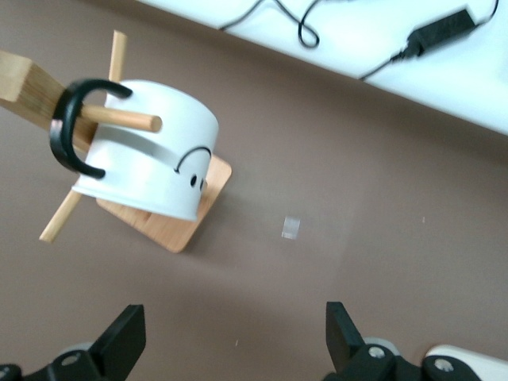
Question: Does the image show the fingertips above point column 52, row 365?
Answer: yes

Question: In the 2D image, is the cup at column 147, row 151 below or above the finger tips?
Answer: above

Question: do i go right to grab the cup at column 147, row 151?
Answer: no

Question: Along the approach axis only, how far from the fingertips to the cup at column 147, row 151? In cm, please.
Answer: 4.9

